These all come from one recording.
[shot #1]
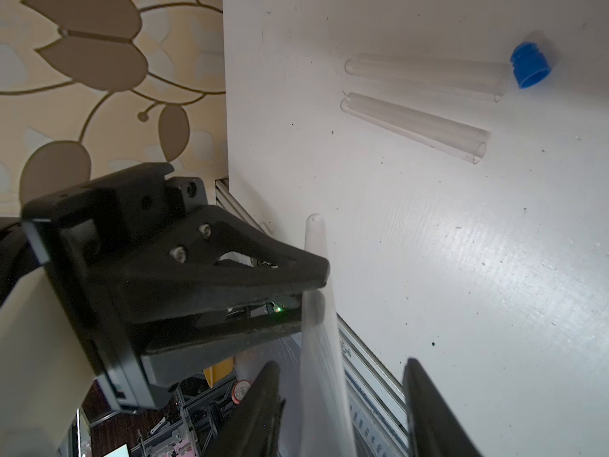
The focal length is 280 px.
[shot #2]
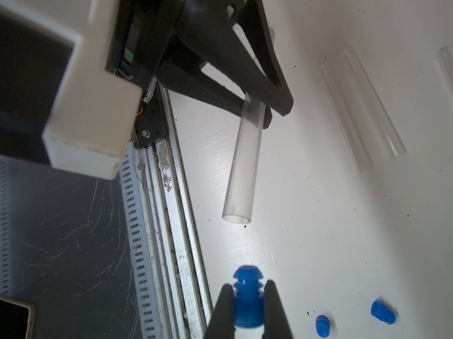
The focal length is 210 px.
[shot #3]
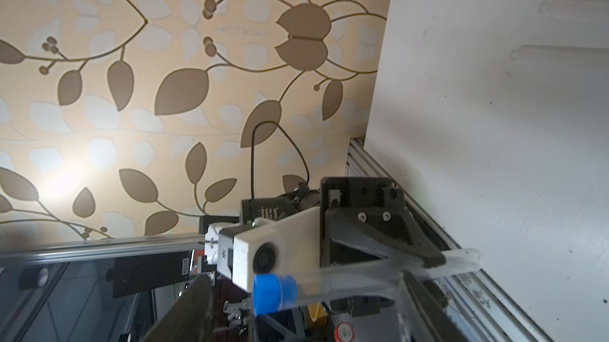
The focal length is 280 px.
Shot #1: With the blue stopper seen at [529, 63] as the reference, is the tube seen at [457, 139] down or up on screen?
down

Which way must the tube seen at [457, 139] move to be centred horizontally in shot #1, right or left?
left

